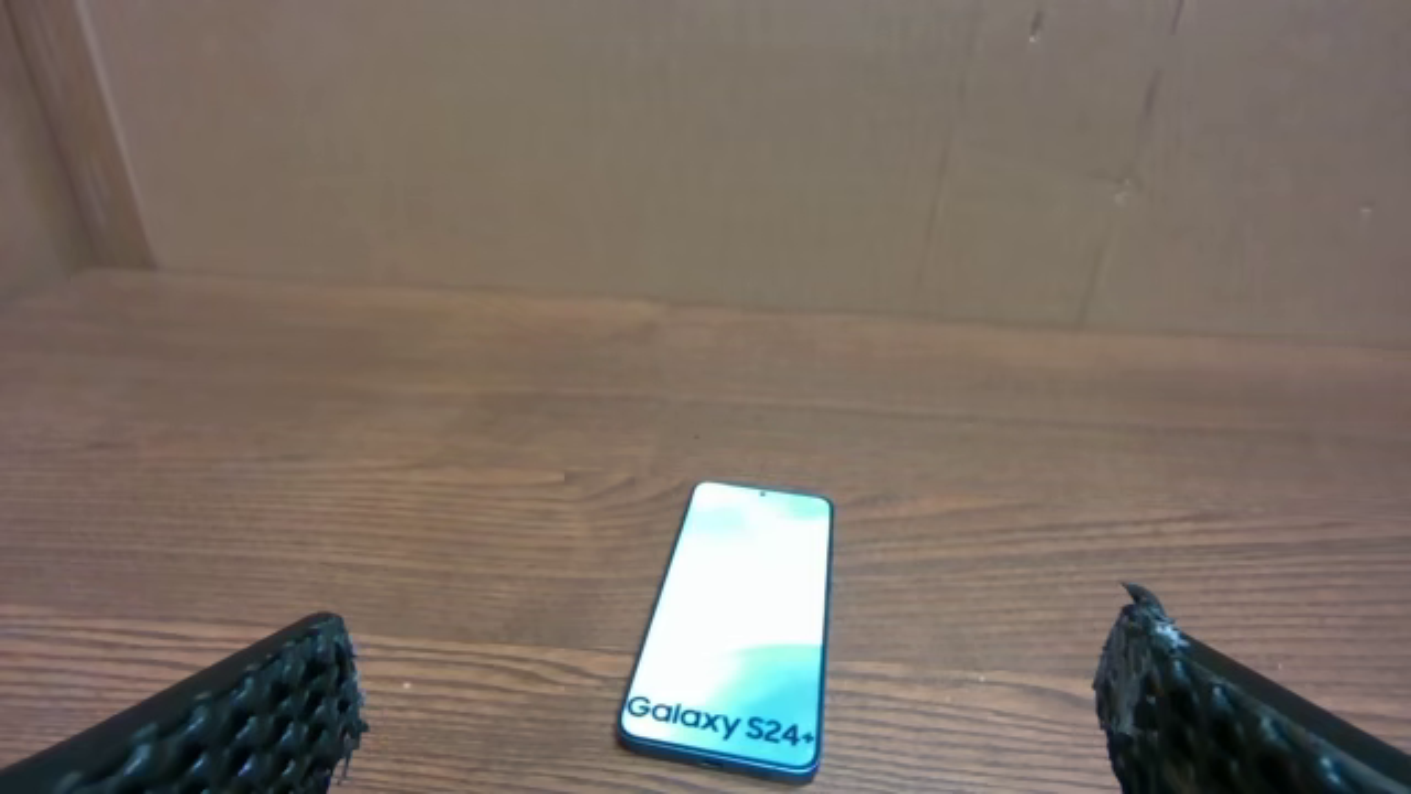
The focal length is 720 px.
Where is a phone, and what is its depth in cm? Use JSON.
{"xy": [722, 702], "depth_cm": 27.1}
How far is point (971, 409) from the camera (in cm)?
48.7
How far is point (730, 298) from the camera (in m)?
0.61
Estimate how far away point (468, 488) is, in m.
0.39
